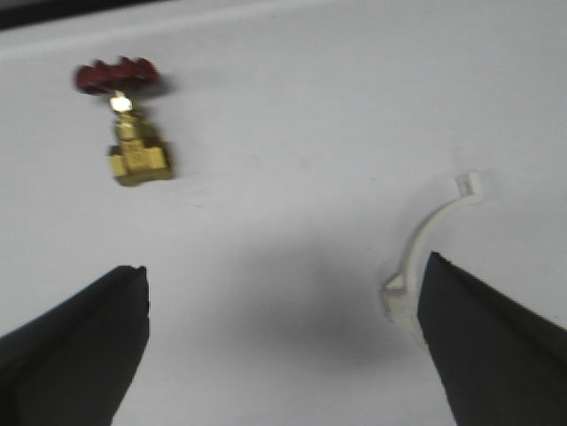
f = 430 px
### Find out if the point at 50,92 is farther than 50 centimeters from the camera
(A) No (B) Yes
A

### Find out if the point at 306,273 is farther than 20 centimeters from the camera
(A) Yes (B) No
A

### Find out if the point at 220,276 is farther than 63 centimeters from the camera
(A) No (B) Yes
A

